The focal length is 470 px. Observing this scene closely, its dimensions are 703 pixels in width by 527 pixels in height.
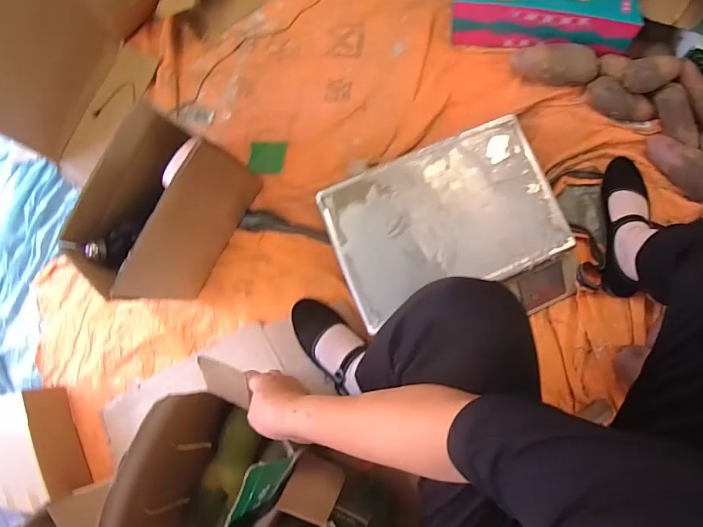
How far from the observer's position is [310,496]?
1.805ft

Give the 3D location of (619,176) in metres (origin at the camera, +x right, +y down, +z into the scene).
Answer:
(0.458, -0.150, 0.710)

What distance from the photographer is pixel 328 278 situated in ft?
2.603

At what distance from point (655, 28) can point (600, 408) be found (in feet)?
2.435

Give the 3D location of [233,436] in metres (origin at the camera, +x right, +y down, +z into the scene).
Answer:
(-0.184, 0.251, 0.652)

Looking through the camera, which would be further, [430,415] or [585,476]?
[430,415]

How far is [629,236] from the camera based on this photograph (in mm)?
631

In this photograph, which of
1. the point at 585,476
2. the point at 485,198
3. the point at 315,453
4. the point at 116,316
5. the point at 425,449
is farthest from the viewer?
the point at 116,316

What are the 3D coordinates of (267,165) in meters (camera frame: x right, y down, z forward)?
(-0.159, -0.175, 0.852)

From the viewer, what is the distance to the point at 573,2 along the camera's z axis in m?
0.647

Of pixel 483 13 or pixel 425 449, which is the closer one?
pixel 425 449

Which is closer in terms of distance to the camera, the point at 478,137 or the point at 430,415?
the point at 430,415

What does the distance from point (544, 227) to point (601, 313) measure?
0.652 ft

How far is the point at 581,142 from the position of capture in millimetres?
746

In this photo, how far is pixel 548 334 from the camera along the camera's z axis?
2.389ft

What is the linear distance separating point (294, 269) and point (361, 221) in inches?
6.81

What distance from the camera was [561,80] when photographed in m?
0.722

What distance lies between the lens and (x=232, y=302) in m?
0.842

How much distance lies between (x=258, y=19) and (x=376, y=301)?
0.677 meters

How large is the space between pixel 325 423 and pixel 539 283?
1.508 feet

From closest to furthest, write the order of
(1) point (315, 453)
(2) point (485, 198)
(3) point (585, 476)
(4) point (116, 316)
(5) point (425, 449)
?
(3) point (585, 476)
(5) point (425, 449)
(1) point (315, 453)
(2) point (485, 198)
(4) point (116, 316)

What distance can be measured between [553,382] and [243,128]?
2.416 feet

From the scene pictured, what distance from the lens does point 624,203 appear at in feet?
2.158
